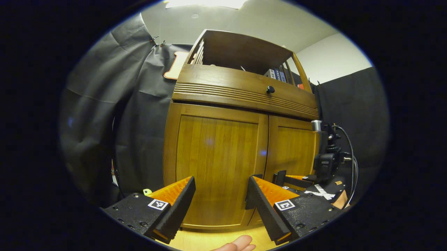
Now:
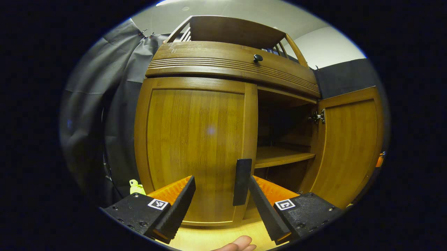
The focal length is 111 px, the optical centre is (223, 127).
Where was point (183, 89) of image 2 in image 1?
[209, 117]
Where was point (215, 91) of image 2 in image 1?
[235, 121]
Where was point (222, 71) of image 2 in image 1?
[241, 103]
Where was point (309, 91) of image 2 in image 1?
[310, 116]
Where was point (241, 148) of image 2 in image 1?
[253, 166]
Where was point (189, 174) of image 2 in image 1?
[211, 187]
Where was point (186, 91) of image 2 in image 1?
[212, 120]
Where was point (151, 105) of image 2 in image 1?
[181, 130]
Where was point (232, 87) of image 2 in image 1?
[248, 117]
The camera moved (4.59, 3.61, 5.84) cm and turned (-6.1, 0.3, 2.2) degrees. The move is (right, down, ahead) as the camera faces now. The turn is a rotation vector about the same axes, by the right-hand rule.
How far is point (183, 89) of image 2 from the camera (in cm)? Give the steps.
Match in image 1: (209, 117)
Lens distortion: too large to triangulate
Estimated depth ≈ 20.6 cm
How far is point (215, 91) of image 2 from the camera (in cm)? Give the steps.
Match in image 1: (235, 121)
Lens distortion: too large to triangulate
Estimated depth ≈ 21.8 cm
